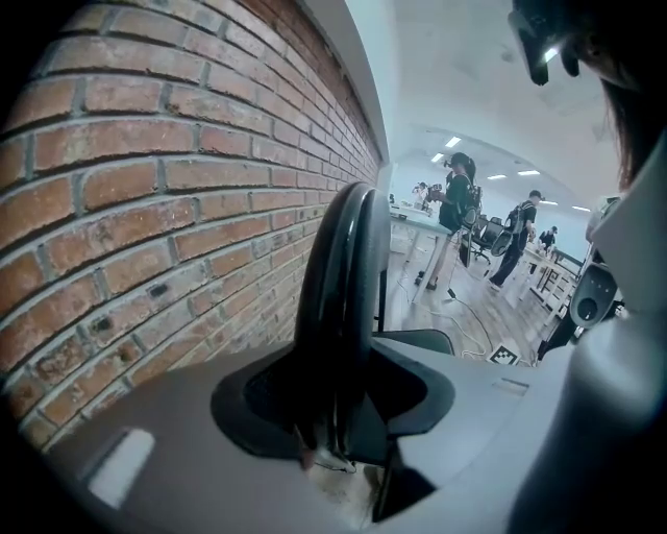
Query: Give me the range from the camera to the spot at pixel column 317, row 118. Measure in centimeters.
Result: 43.0
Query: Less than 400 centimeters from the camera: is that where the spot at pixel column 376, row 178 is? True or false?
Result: True.
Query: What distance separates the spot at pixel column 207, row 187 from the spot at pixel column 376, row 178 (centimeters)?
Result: 231.5
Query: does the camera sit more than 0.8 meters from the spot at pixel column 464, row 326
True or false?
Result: True.
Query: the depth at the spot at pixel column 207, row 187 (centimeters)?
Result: 21.4
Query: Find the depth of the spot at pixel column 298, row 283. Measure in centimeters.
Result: 64.8
